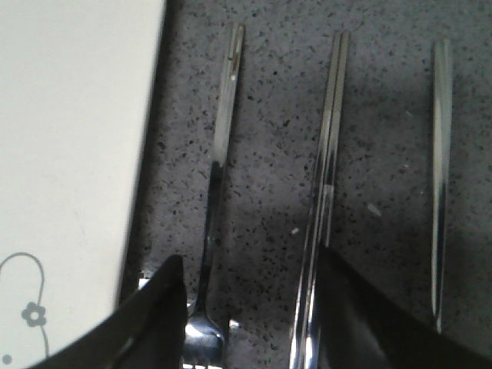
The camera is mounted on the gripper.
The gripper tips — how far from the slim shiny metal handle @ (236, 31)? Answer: Approximately 12.6 centimetres.
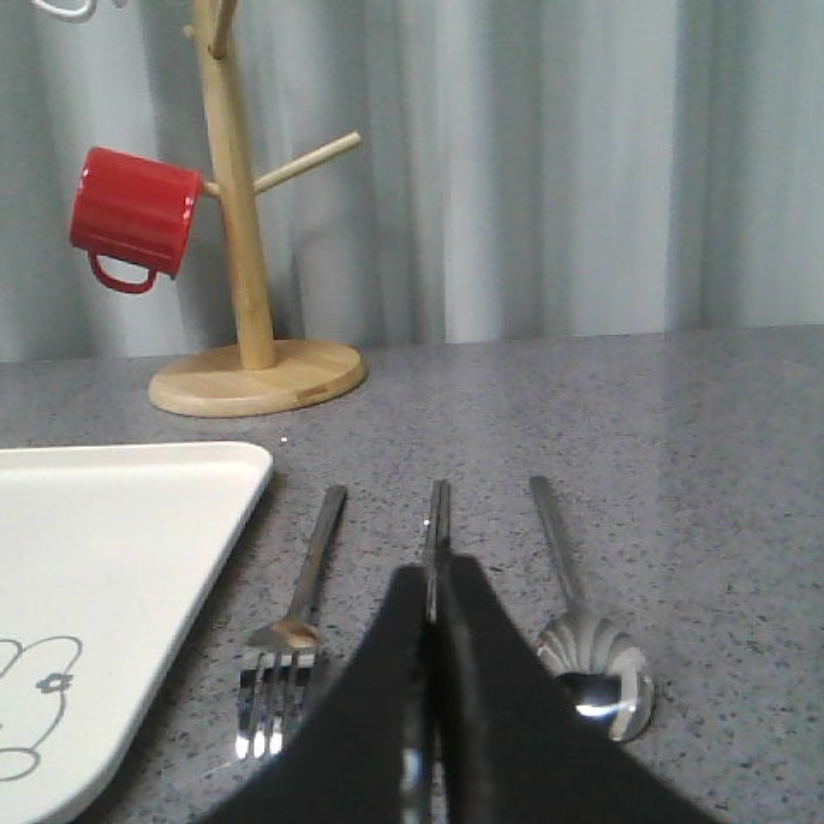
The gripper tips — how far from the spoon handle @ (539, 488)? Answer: Approximately 29.9 centimetres.
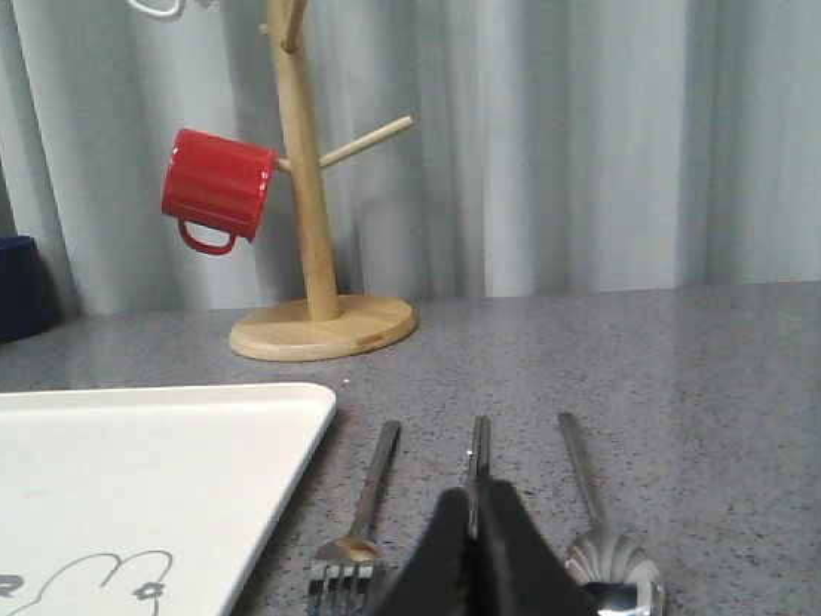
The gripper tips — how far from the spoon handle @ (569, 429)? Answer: Approximately 29.1 centimetres.
